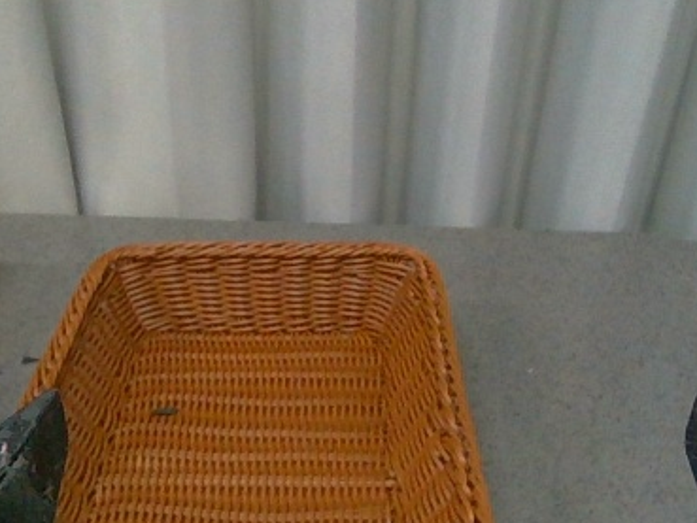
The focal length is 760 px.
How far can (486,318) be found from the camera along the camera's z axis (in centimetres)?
59.2

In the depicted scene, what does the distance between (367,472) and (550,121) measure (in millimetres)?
403

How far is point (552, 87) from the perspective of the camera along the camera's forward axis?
688 mm

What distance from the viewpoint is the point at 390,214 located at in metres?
0.749

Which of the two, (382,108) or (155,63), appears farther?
(382,108)

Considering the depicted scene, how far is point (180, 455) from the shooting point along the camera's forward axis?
0.444 metres

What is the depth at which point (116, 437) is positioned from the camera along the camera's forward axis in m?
0.456

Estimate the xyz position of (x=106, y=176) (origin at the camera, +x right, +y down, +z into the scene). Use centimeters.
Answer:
(-22.8, -8.0, 69.3)

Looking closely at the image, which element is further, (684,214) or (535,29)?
(684,214)

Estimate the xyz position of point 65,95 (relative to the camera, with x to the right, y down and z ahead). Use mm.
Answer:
(-255, -149, 656)

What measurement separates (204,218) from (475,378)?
0.314 m

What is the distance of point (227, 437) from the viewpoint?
459 millimetres

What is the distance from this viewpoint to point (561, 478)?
1.498ft

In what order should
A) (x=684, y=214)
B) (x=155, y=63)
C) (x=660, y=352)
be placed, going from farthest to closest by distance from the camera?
(x=684, y=214) → (x=155, y=63) → (x=660, y=352)

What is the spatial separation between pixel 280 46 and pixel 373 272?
9.15 inches

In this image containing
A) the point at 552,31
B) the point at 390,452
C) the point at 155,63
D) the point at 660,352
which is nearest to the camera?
the point at 390,452

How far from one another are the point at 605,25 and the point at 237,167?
1.108 ft

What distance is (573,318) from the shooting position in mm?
597

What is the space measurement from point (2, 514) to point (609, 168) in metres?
0.678

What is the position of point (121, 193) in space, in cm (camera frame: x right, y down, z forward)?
(-21.6, -6.5, 70.2)

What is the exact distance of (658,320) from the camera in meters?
0.599

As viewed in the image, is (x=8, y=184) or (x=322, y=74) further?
(x=8, y=184)

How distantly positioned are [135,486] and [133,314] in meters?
0.143
